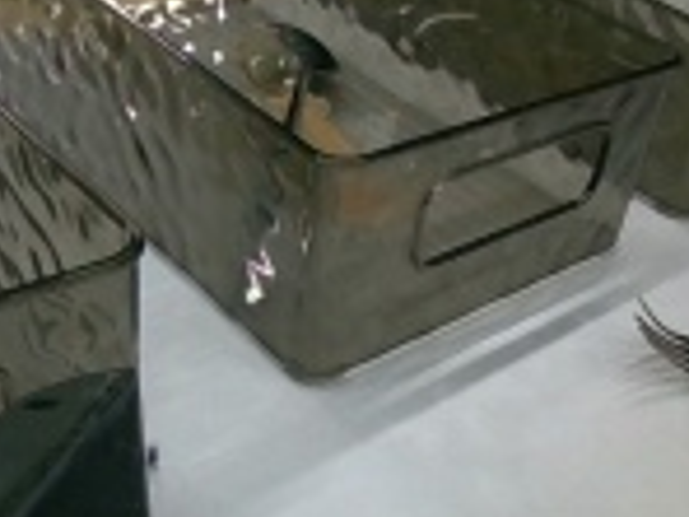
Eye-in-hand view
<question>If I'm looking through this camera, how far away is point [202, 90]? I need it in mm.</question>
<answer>291 millimetres</answer>
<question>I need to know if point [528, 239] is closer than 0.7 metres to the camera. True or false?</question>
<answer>True</answer>
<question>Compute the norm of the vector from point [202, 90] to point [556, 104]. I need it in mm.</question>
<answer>101 millimetres</answer>
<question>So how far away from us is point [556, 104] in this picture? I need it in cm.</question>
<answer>29.6 centimetres</answer>
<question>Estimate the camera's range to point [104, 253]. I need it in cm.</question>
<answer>23.7 centimetres</answer>
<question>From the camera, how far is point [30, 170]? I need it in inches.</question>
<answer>10.1 inches</answer>
